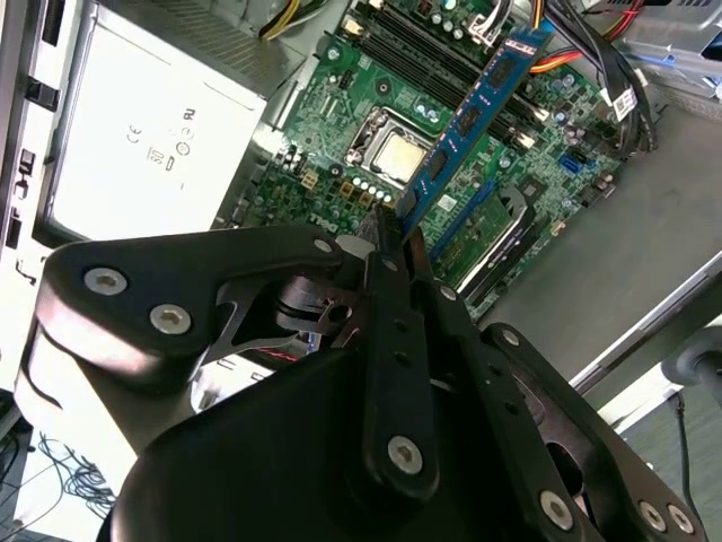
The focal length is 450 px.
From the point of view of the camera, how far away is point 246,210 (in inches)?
15.15

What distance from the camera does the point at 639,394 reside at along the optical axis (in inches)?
20.58

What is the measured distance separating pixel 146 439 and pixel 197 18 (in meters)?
0.255

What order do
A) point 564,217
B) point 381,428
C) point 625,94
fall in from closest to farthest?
point 381,428
point 625,94
point 564,217

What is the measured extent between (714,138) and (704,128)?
14 mm

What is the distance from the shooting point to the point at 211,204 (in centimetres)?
22.9

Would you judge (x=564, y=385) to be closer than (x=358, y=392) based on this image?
No

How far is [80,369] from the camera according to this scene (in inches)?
2.80

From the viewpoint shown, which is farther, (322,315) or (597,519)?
(322,315)

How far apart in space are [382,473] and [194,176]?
0.195 m

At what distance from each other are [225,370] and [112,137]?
144mm

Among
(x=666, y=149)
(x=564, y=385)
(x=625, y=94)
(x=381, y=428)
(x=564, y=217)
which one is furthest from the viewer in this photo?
(x=564, y=217)

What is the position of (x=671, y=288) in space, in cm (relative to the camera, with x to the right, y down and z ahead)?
(17.6, 1.2, 24.9)

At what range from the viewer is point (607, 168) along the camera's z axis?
1.165ft

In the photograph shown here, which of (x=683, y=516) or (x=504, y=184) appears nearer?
(x=683, y=516)

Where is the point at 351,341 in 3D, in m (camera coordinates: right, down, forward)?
(-0.002, 0.017, 0.101)

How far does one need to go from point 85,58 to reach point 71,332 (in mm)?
174

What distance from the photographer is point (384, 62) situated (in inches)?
12.41

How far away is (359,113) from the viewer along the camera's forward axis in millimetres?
340

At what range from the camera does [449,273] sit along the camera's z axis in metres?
0.352

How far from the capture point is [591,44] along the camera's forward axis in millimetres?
257

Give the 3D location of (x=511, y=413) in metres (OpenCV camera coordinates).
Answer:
(0.029, 0.028, 0.085)

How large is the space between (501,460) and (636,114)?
0.914 feet
